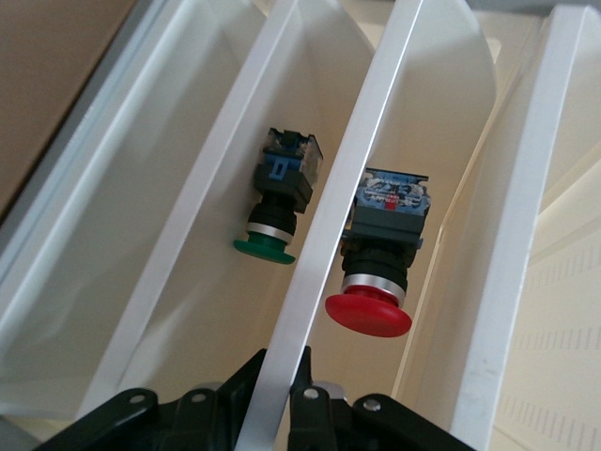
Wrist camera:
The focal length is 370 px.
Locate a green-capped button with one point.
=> (x=272, y=222)
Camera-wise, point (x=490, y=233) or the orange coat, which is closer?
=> not in view
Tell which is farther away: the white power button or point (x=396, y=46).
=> white power button not found
